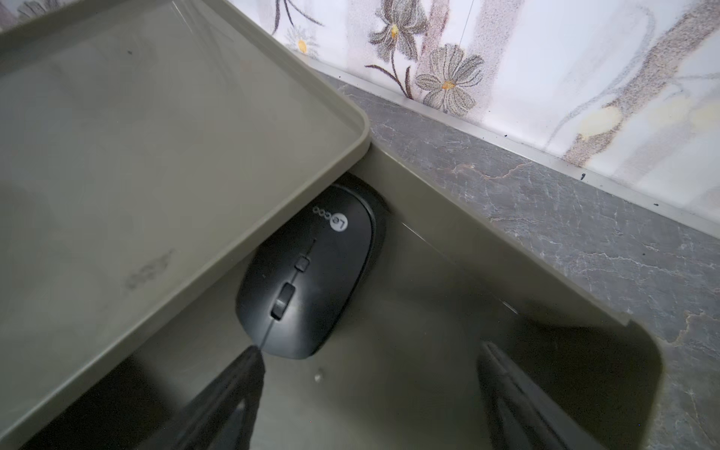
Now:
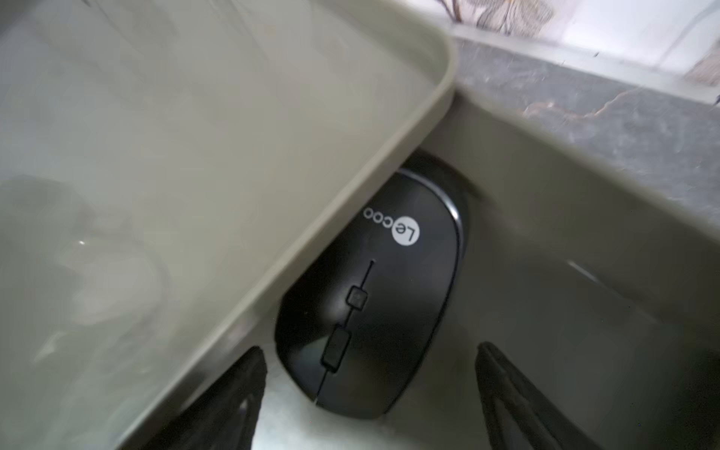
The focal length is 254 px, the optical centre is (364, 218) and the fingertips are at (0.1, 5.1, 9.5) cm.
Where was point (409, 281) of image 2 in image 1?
[338, 255]
